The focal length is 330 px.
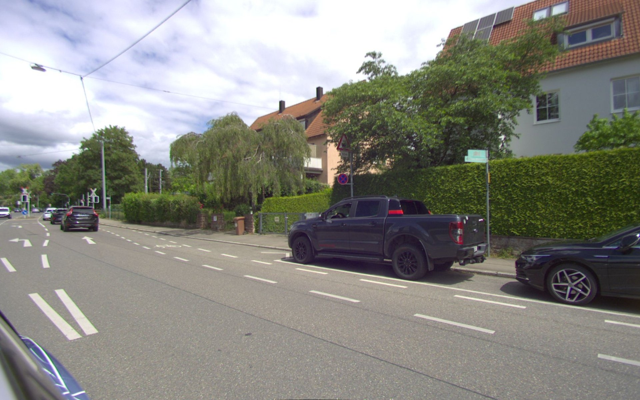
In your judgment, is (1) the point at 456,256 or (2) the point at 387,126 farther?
(2) the point at 387,126

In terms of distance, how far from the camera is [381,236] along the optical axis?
755 cm

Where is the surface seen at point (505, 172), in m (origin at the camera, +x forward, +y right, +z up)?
(9.49, 5.44, 0.72)

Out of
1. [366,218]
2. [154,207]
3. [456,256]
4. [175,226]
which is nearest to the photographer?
[456,256]

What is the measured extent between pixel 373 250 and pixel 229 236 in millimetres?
11465

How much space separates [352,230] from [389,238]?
1.09 metres

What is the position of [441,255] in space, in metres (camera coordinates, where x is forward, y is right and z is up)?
(6.56, 2.50, -1.08)

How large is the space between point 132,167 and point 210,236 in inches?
2357

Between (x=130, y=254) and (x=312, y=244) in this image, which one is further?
(x=130, y=254)

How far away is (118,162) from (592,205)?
243ft

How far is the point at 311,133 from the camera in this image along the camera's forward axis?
29.4 metres

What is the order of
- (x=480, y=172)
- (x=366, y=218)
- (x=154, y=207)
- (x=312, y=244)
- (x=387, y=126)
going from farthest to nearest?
(x=154, y=207) → (x=387, y=126) → (x=480, y=172) → (x=312, y=244) → (x=366, y=218)

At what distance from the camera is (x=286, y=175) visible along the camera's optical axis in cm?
1983

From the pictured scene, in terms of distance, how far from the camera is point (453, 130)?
12277 mm

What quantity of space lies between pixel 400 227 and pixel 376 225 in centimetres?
56

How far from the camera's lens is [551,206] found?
28.5 feet

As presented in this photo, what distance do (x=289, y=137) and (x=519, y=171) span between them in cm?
1163

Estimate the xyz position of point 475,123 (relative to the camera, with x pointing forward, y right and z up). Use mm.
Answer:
(10676, 5136, 2357)

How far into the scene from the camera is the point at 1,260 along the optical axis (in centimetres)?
945

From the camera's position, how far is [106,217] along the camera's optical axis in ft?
145

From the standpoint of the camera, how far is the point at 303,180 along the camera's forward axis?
21748mm

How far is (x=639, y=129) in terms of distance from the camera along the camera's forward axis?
10442 mm
